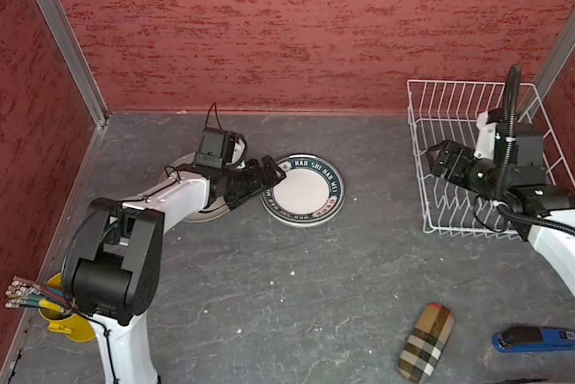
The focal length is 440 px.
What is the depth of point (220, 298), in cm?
90.7
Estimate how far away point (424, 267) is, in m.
0.956
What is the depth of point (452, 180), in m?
0.755
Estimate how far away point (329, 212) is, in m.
0.998
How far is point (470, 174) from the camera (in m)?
0.739
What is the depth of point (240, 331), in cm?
86.2
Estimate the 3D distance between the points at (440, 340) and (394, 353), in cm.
8.9
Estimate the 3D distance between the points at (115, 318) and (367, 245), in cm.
59.2
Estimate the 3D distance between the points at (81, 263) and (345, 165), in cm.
73.5
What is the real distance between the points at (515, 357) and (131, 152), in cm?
98.7
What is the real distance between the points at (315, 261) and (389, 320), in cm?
19.1
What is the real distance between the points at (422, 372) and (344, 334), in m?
0.154
